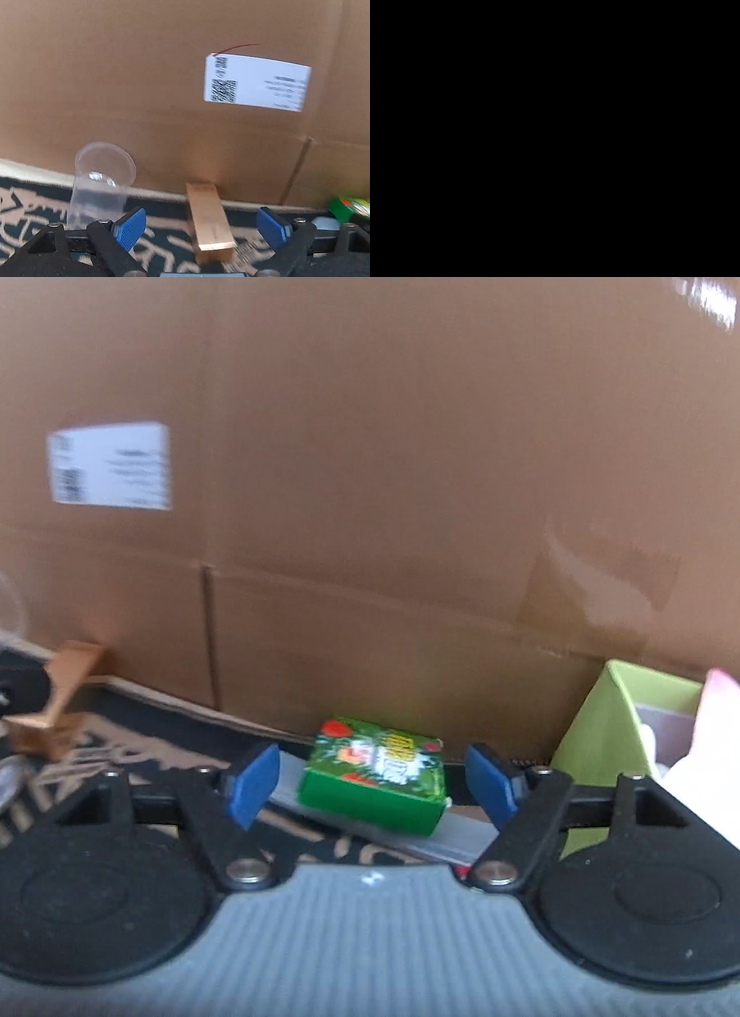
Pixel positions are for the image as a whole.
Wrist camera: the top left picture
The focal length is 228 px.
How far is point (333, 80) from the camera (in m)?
0.157
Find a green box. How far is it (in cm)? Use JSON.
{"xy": [360, 208], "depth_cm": 20.9}
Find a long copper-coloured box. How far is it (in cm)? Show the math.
Pixel: (209, 223)
Edges: (192, 225), (227, 220)
Apparent size = √((227 - 192)² + (225 - 220)²) = 35 px
Actual size ≈ 3.1 cm
Distance from the camera = focal length · actual size / apparent size = 228 · 3.1 / 35 = 20.2 cm
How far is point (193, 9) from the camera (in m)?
0.137
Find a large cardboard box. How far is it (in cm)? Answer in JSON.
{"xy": [174, 70], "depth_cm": 16.7}
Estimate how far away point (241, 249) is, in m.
0.196
